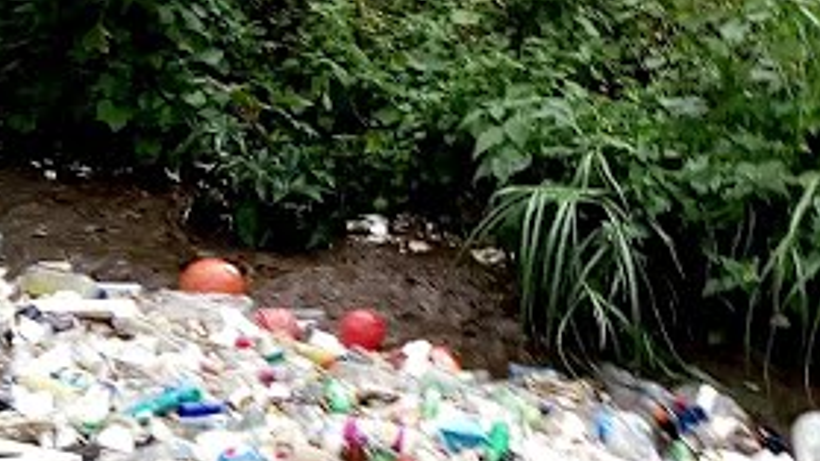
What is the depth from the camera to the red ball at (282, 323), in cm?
356.2
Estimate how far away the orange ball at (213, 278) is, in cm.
376.6
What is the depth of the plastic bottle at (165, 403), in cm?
271.1
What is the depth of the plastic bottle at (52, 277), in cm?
346.0
